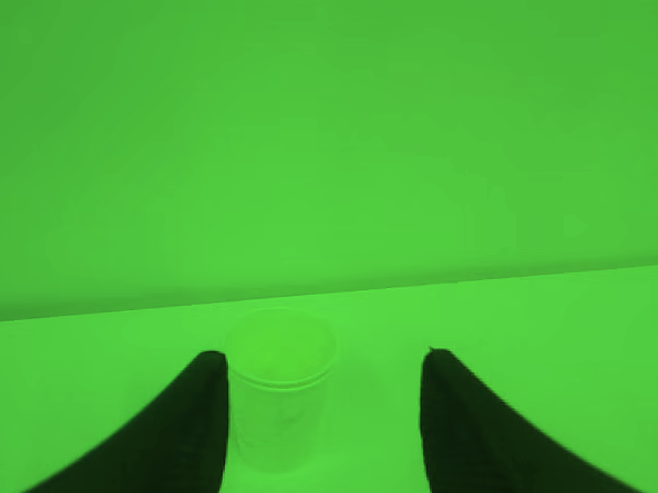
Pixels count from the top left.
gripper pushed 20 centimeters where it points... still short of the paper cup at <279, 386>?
No.
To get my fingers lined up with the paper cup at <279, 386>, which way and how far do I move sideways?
Left by 2.4 centimeters.
